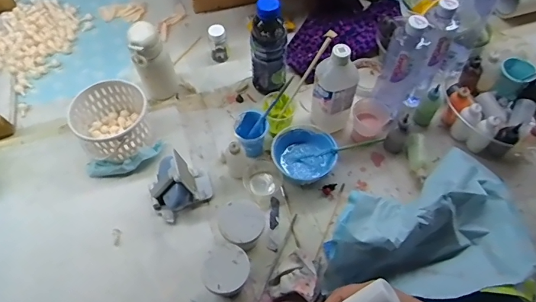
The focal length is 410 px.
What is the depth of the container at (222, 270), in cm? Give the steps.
Edge pixels: (225, 242), (225, 296)
Actual span ≈ 8.4 cm
Apparent span = 296 − 242 = 54 px
Distance = focal length × actual span / apparent span = 410 × 8.4 / 54 = 63.8 cm
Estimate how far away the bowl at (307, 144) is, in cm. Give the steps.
Edge pixels: (270, 154), (338, 154)
Actual span ≈ 12.4 cm
Apparent span = 338 − 270 = 68 px
Distance = focal length × actual span / apparent span = 410 × 12.4 / 68 = 74.8 cm
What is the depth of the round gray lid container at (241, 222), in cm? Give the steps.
Edge pixels: (245, 199), (245, 250)
Actual span ≈ 8.5 cm
Apparent span = 250 − 199 = 51 px
Distance = focal length × actual span / apparent span = 410 × 8.5 / 51 = 68.3 cm
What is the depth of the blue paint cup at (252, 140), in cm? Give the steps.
Edge pixels: (252, 109), (252, 158)
Actual span ≈ 9.2 cm
Apparent span = 158 − 109 = 49 px
Distance = focal length × actual span / apparent span = 410 × 9.2 / 49 = 77.0 cm
